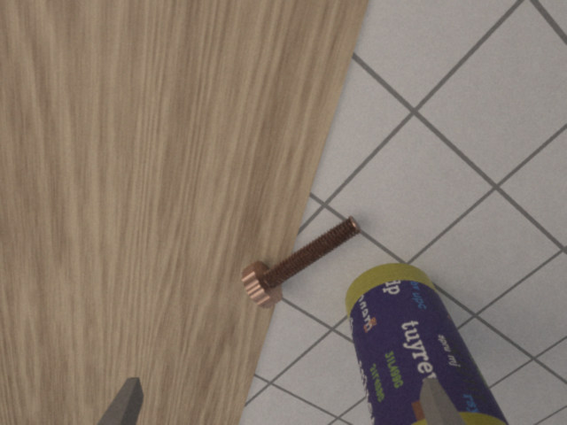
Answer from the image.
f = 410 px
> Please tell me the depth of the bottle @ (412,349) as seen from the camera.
The bottle @ (412,349) appears at a camera distance of 6.8 in.
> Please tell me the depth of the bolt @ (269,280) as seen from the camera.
The bolt @ (269,280) appears at a camera distance of 8.1 in.
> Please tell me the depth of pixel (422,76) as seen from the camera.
Pixel (422,76) appears at a camera distance of 6.9 in.
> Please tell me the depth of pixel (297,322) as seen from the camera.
Pixel (297,322) appears at a camera distance of 9.6 in.
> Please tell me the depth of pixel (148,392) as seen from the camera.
Pixel (148,392) appears at a camera distance of 10.5 in.
